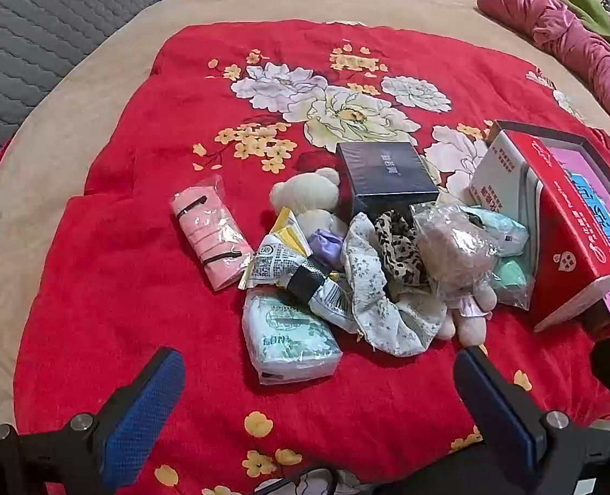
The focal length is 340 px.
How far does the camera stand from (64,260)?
258 millimetres

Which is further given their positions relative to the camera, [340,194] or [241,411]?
[340,194]

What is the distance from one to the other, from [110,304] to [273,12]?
30.58 inches

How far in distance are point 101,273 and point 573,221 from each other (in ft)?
1.35

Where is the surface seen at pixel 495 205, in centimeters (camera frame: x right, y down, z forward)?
(18.9, -4.3, 29.4)

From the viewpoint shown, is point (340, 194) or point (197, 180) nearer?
point (340, 194)

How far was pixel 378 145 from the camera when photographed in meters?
0.29

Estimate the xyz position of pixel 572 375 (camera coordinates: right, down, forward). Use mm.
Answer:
(248, 118, 219)

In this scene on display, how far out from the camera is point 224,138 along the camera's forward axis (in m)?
0.37

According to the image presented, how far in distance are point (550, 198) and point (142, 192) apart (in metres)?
0.39

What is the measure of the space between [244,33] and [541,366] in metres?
0.69

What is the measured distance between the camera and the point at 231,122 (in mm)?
400

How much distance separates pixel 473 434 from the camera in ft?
0.65

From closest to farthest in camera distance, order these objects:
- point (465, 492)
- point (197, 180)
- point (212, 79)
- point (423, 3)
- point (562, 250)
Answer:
point (465, 492) < point (562, 250) < point (197, 180) < point (212, 79) < point (423, 3)

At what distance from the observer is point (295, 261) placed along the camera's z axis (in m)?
0.23

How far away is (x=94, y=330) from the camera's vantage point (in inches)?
9.17

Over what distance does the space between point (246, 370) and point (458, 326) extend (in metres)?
0.16

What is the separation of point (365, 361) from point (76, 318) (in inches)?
9.54

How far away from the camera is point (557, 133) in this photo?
1.325ft

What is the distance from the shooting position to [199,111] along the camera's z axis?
407 millimetres

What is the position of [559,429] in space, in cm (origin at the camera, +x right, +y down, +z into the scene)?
(6.3, 4.6, 5.6)

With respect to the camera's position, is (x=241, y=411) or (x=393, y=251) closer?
(x=241, y=411)

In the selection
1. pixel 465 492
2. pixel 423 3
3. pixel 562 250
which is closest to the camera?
pixel 465 492
